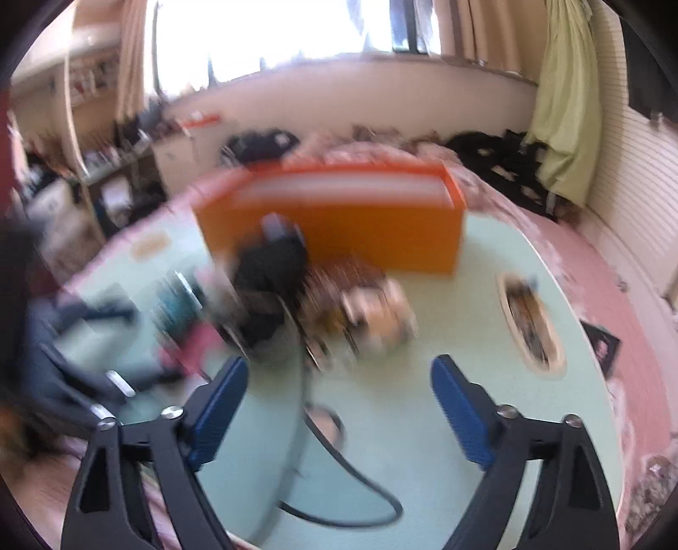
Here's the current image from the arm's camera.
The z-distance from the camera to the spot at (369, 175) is 28.0 cm.
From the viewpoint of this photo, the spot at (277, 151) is 120.6 cm away.
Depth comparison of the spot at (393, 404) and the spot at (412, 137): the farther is the spot at (412, 137).
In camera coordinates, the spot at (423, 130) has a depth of 112.2 cm.
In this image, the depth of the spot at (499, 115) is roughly 93.4 cm.
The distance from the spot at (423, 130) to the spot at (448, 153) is 28.9 cm.
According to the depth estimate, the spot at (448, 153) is 95.5 cm from the camera.
